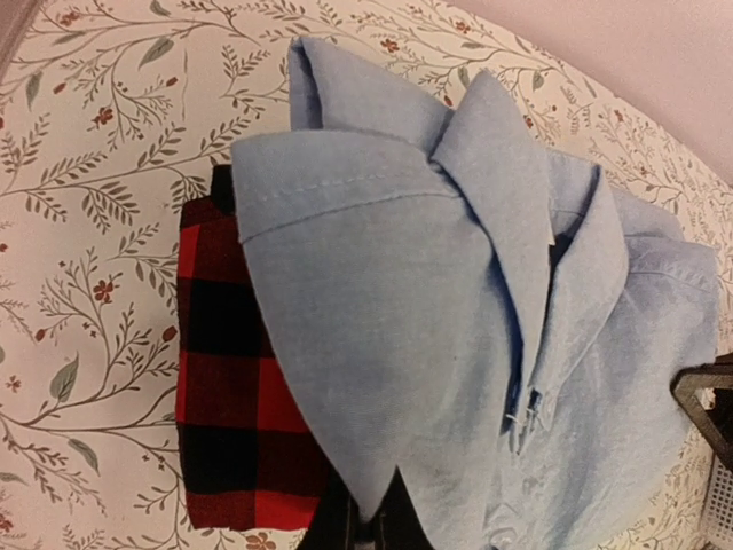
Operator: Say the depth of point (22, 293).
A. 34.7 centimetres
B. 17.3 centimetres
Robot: B
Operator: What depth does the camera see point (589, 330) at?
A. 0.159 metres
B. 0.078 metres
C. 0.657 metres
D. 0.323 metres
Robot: A
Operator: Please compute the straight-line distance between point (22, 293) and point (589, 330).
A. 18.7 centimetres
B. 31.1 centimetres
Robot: B
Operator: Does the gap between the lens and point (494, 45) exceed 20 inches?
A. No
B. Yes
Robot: A
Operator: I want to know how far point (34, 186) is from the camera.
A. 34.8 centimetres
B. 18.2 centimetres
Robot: B
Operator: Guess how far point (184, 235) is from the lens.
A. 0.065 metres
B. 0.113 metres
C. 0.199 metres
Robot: C
